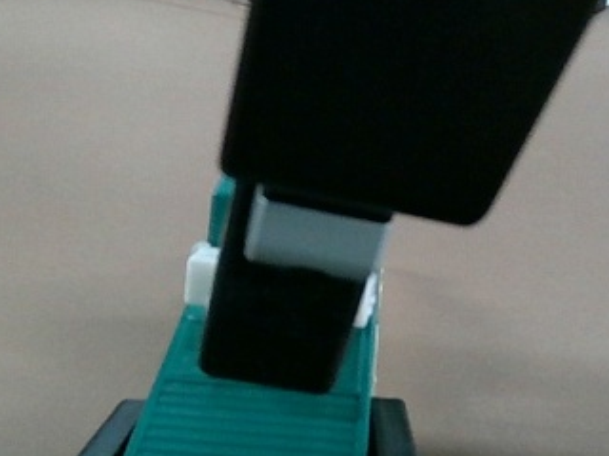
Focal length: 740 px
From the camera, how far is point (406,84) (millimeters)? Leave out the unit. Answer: 92
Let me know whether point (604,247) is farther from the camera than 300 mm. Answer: No
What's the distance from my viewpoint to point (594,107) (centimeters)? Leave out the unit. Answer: 36.6
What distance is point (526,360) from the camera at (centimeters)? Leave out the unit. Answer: 19.8
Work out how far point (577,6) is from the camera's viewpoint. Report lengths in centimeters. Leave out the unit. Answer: 8.4
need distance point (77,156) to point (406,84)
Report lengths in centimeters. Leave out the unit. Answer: 24.7
